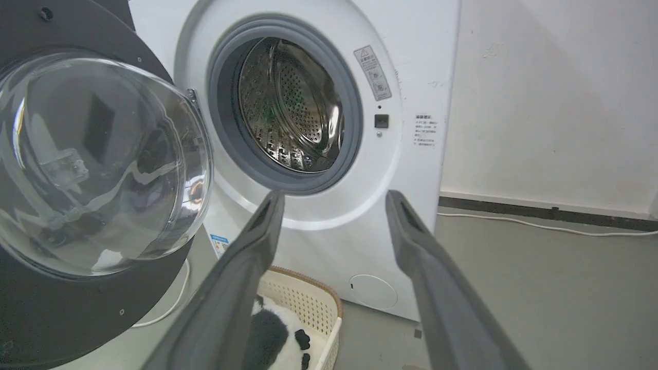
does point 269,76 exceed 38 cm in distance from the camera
Yes.

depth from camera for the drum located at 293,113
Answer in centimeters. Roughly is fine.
78 cm.

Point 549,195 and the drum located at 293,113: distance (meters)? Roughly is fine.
0.88 m.

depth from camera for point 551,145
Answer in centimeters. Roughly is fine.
76 cm.

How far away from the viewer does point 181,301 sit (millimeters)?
699 mm.

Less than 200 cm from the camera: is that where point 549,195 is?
Yes.

